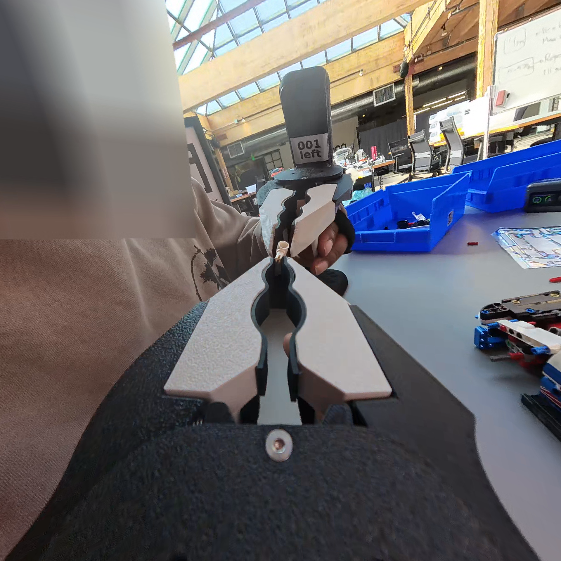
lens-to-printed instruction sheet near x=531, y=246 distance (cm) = 38.4
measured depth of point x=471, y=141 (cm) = 323.2
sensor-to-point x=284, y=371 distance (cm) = 28.4
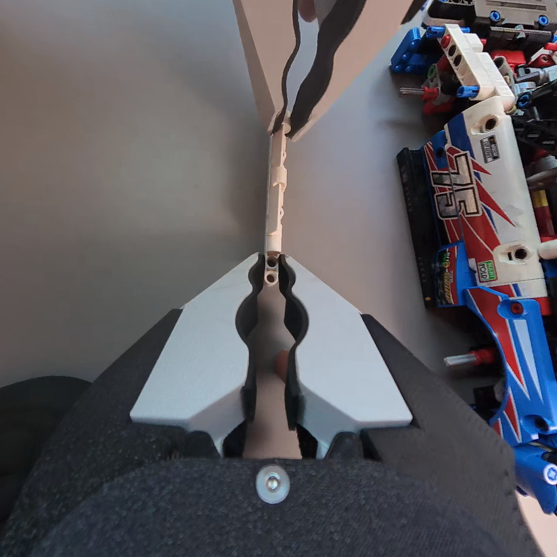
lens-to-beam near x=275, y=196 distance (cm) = 14.4
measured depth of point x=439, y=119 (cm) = 19.2
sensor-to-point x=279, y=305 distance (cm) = 15.4
